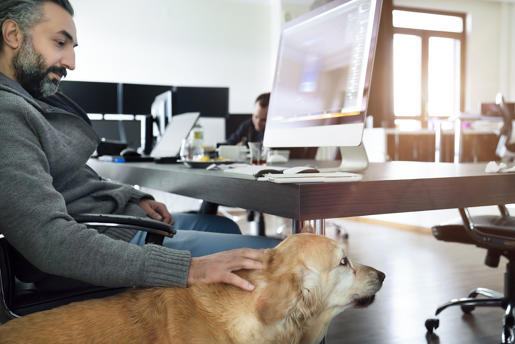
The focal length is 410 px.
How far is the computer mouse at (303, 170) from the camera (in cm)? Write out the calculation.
Opposite edges: (282, 171), (318, 170)
Real span ~ 8.5 cm
Span in the image = sqrt((318 - 282)**2 + (171 - 170)**2) = 36 px
Distance from the camera = focal length * real span / span in the image = 410 * 8.5 / 36 = 96.8 cm
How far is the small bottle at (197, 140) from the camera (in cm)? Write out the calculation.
Opposite edges: (197, 121), (198, 159)
Real span ~ 21.0 cm
Span in the image = sqrt((198 - 197)**2 + (159 - 121)**2) = 38 px
Distance from the camera = focal length * real span / span in the image = 410 * 21.0 / 38 = 226.6 cm
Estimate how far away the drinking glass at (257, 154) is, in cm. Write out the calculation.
Opposite edges: (257, 142), (257, 164)
Real span ~ 10.2 cm
Span in the image = 164 - 142 = 22 px
Distance from the camera = focal length * real span / span in the image = 410 * 10.2 / 22 = 190.1 cm
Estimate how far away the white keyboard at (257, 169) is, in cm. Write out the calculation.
Opposite edges: (223, 170), (283, 169)
Real span ~ 18.4 cm
Span in the image = sqrt((283 - 223)**2 + (170 - 169)**2) = 60 px
Distance from the camera = focal length * real span / span in the image = 410 * 18.4 / 60 = 125.7 cm
